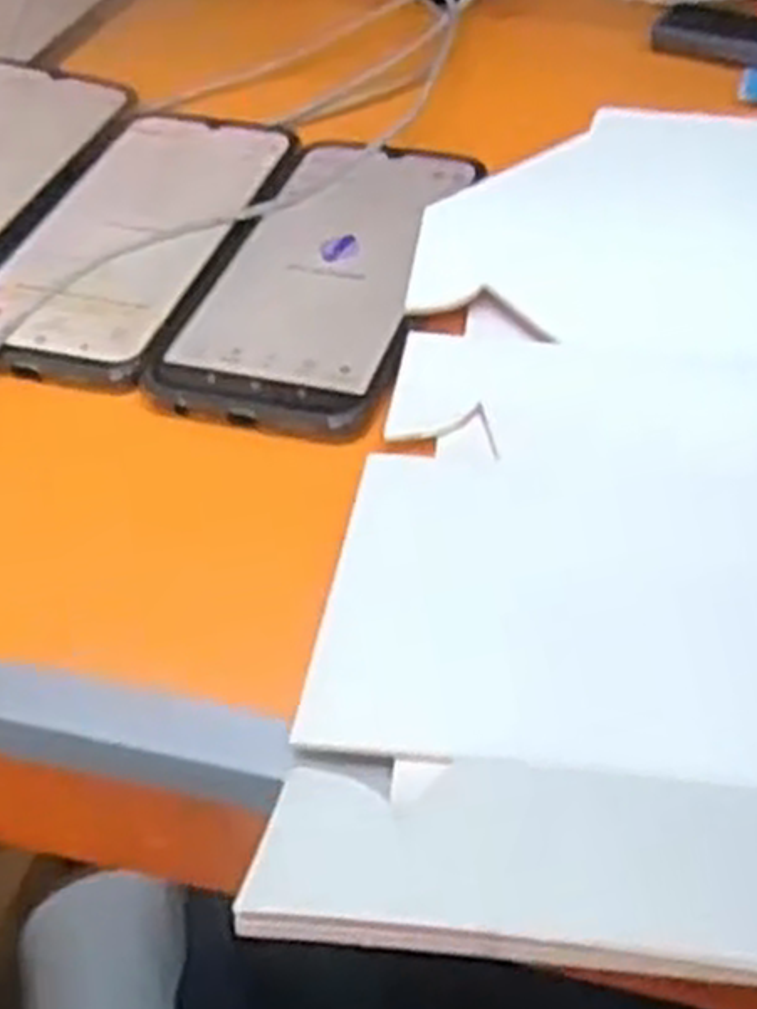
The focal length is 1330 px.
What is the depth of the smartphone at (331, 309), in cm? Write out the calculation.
Edge pixels: (393, 151), (255, 428)
Actual size across the line of sight ≈ 11.3 cm
Size in pixels = √((393 − 255)² + (428 − 151)²) = 309 px
Distance = focal length × actual size / size in pixels = 1330 × 11.3 / 309 = 48.6 cm
